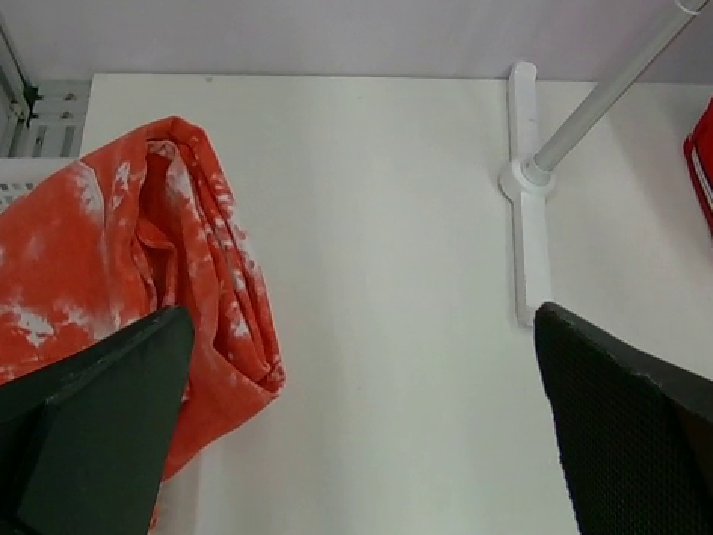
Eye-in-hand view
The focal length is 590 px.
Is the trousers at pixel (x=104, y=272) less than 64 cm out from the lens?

Yes

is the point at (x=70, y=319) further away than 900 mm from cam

No

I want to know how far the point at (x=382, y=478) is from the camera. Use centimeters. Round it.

49

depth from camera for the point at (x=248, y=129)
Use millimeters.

664

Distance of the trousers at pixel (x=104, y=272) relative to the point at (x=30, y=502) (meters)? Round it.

0.34

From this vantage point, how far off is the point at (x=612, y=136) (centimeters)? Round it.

73

